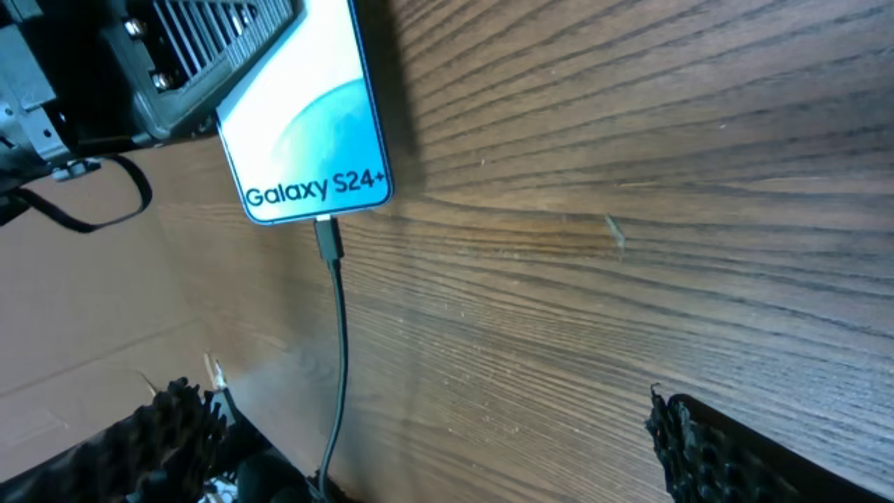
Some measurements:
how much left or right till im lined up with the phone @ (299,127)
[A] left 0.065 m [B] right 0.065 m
[A]
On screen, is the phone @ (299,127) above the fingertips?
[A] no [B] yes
[B]
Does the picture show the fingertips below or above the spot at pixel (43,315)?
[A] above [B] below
[B]
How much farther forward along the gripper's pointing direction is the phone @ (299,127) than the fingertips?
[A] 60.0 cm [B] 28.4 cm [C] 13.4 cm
[C]
